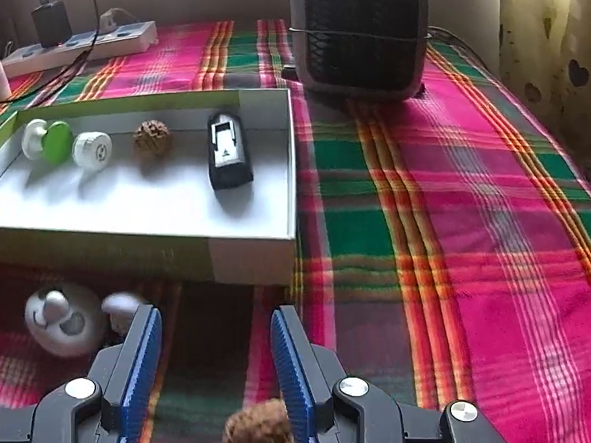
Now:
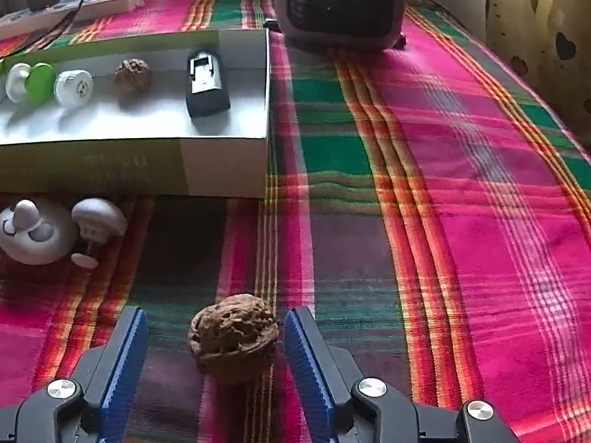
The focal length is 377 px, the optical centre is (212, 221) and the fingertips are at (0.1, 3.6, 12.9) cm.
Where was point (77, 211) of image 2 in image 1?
[108, 307]
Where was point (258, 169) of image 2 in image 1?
[284, 259]
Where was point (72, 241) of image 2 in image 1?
[102, 332]
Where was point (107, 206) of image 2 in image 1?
[138, 303]
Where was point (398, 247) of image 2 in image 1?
[417, 335]
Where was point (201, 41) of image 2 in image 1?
[222, 102]
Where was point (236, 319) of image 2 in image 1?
[268, 430]
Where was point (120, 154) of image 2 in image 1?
[148, 247]
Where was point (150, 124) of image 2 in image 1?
[173, 197]
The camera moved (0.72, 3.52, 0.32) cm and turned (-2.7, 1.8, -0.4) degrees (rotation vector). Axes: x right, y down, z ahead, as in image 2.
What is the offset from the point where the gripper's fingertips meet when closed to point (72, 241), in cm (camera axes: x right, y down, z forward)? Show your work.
In image 1: (102, 332)
Lens distortion: too large to triangulate
Depth by eye ~ 16.6 cm
Right of the camera ~ -6.5 cm
Down from the camera ~ 0.9 cm
From the fingertips = (right, down, depth) - fingertips = (-6.5, 0.9, 16.6) - (0.1, 3.6, 12.9) = (-6.6, -2.7, 3.7) cm
Between the fingers? no
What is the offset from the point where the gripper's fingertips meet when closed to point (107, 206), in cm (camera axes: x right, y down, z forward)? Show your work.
In image 1: (138, 303)
Lens distortion: small
With the camera's turn undone = (138, 303) rotated by (2.7, -1.8, 0.4) degrees = (126, 284)
Shift in y = 284 - 206 = 78 px
Pixels from centre = 284 - 221 = 63 px
Depth = (focal length * move down - pixels from centre * move ahead) / shift = (377 * 3.52 - 63 * 0.32) / 78 = (1327.04 - 20.16) / 78 = 1306.88 / 78 = 16.8 cm
Right of the camera = (x - centre x) * depth / focal length = (107 - 212) * 16.8 / 377 = -4.7 cm
Down from the camera = (y - centre y) * depth / focal length = (206 - 221) * 16.8 / 377 = -0.7 cm
From the fingertips = (right, down, depth) - fingertips = (-4.7, -0.7, 16.8) - (0.1, 3.6, 12.9) = (-4.8, -4.3, 3.9) cm
Between the fingers? no
